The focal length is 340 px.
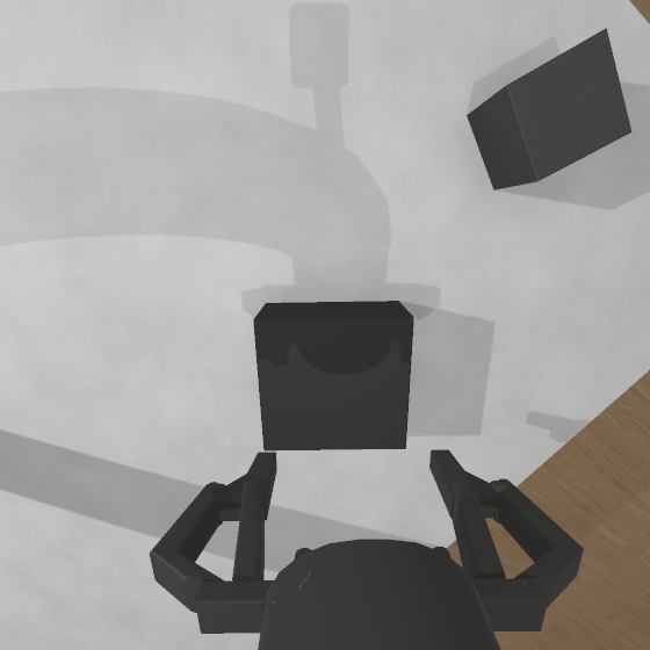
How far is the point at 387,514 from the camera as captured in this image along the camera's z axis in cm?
31.2

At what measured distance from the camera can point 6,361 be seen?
10.56 inches

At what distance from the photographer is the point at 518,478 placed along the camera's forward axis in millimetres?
300

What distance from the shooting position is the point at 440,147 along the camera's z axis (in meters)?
0.224

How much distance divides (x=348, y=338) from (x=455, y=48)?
18.9 centimetres

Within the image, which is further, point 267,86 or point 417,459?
point 417,459

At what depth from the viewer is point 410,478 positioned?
300 mm

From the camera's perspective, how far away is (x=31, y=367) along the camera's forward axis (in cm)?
27.0

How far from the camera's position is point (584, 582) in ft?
4.031

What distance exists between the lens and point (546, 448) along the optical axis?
0.291m

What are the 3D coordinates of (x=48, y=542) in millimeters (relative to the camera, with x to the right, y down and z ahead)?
(-262, 206, 322)

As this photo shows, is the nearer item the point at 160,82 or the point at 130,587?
the point at 160,82

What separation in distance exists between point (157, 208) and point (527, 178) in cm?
23.4

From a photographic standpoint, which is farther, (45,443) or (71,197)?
(45,443)

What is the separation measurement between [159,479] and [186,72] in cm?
31.4

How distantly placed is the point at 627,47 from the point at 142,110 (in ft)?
0.998

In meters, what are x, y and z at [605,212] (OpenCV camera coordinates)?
(0.194, -0.078, 0.235)
